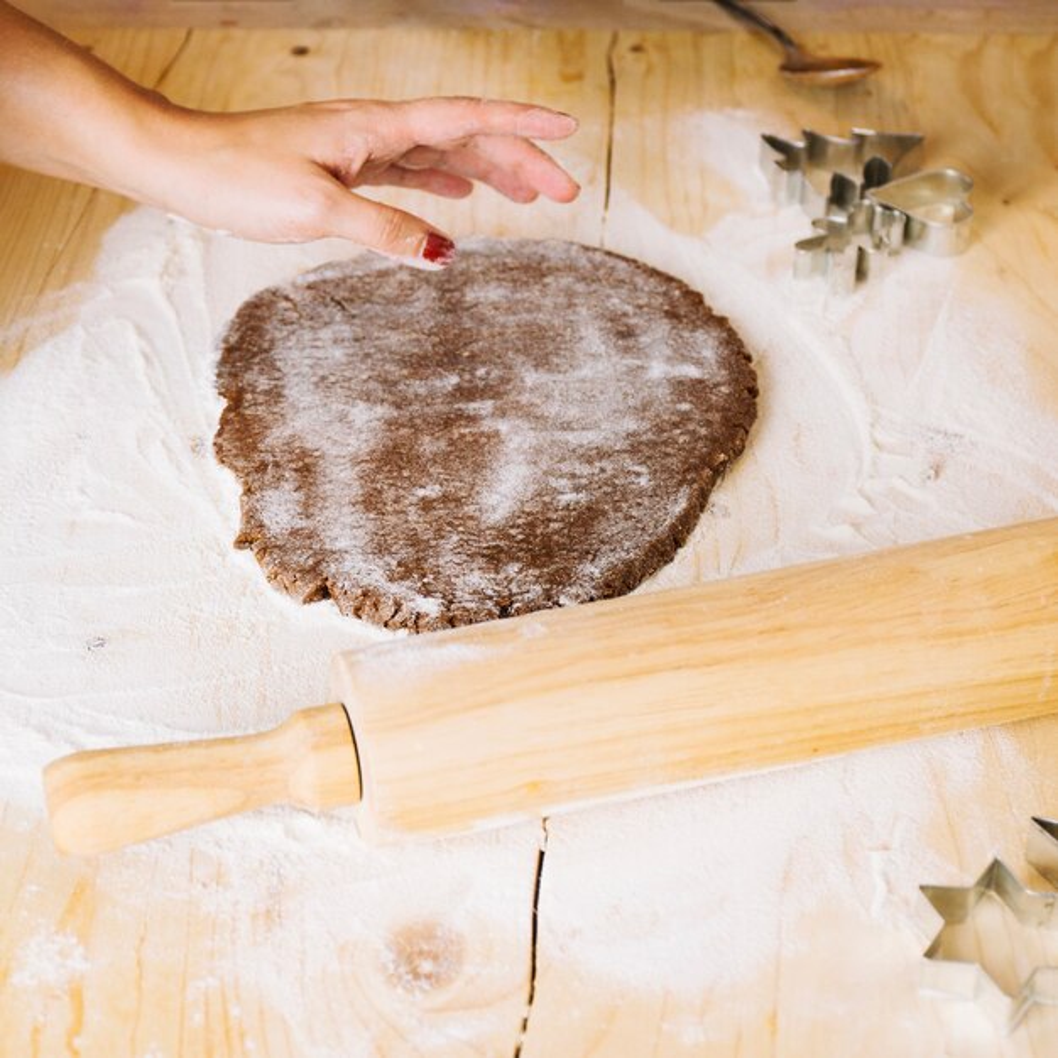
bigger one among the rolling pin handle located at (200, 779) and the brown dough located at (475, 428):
brown dough
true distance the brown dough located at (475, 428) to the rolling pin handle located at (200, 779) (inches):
8.7
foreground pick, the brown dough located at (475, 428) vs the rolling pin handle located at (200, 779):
rolling pin handle
